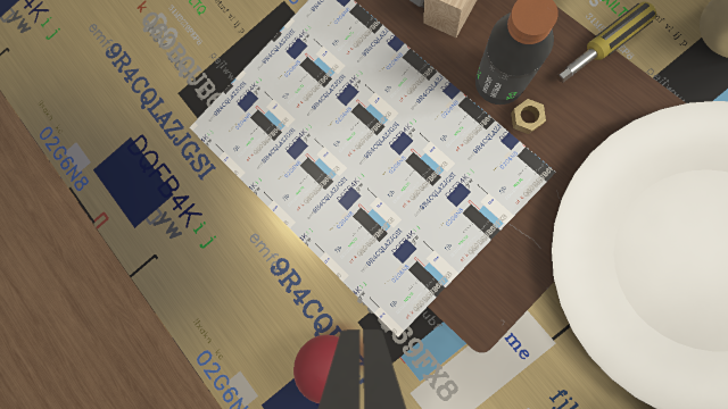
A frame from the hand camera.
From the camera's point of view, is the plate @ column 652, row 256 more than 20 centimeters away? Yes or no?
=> Yes
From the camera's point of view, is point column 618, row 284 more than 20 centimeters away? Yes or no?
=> Yes
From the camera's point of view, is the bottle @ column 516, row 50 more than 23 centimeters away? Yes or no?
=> Yes
